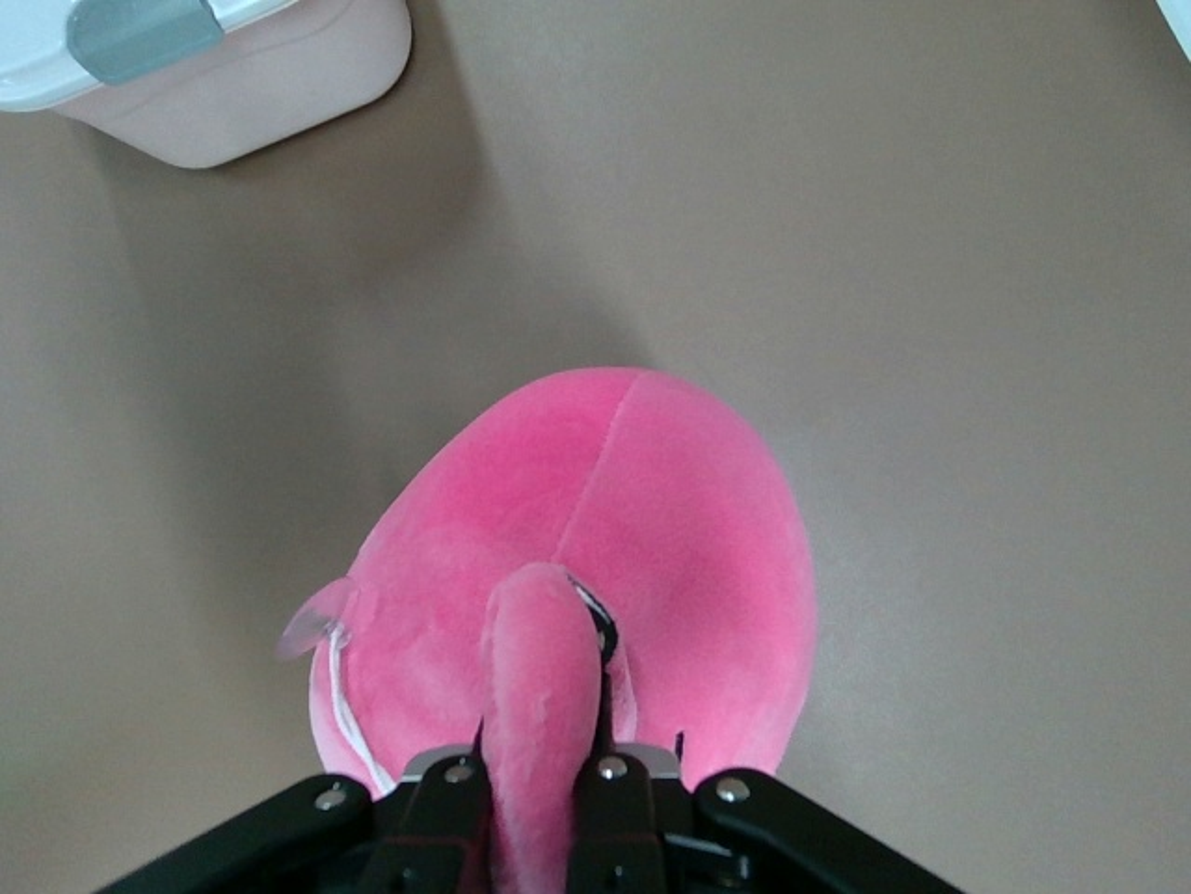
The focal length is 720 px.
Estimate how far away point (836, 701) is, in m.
0.422
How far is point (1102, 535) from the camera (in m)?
0.410
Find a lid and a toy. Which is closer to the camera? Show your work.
Lid: at (64, 47), depth ≈ 33.0 cm
Toy: at (615, 492), depth ≈ 19.0 cm
Compare the depths: 19.0 < 33.0
Closer to the camera: toy
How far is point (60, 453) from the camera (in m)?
0.488
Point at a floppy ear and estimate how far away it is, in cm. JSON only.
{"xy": [324, 609], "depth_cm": 19.0}
